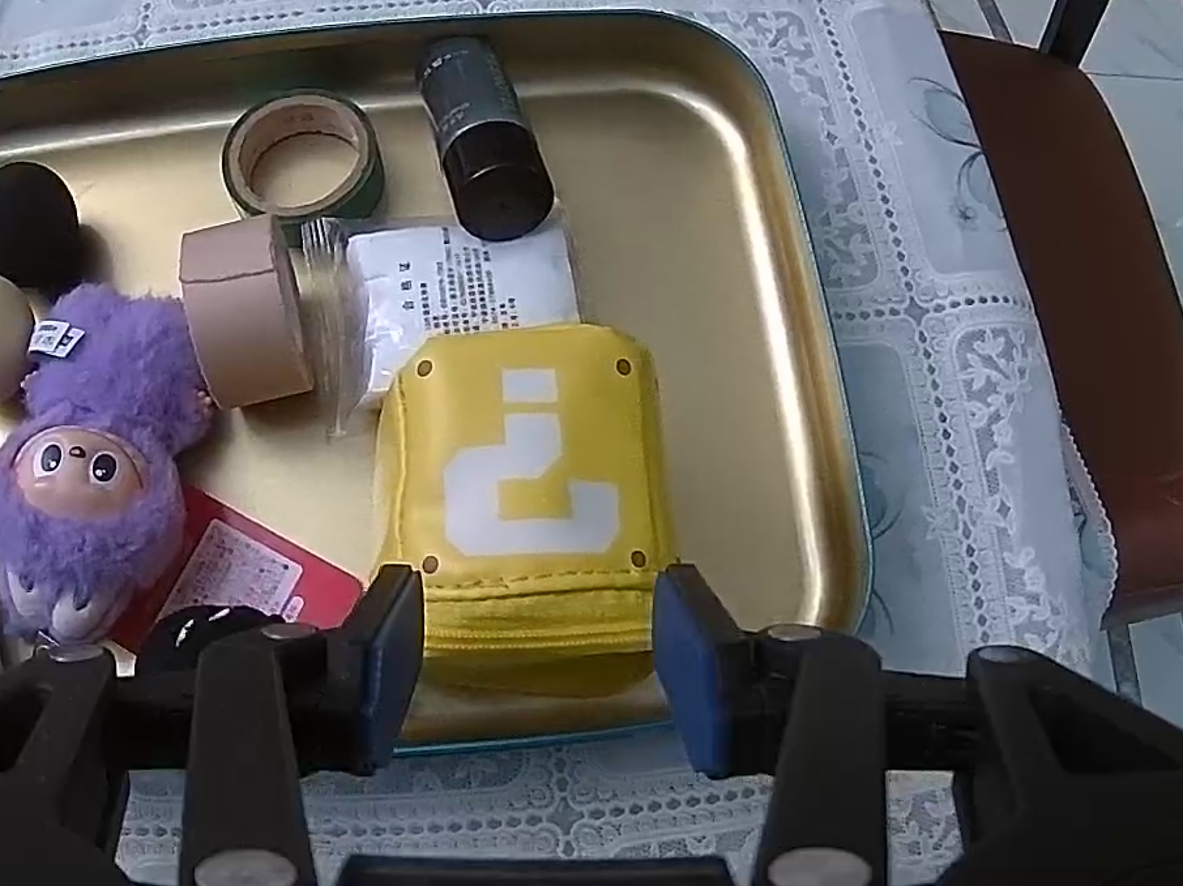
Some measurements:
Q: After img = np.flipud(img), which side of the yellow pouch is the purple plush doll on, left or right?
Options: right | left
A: left
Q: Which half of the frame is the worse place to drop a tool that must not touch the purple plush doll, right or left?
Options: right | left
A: left
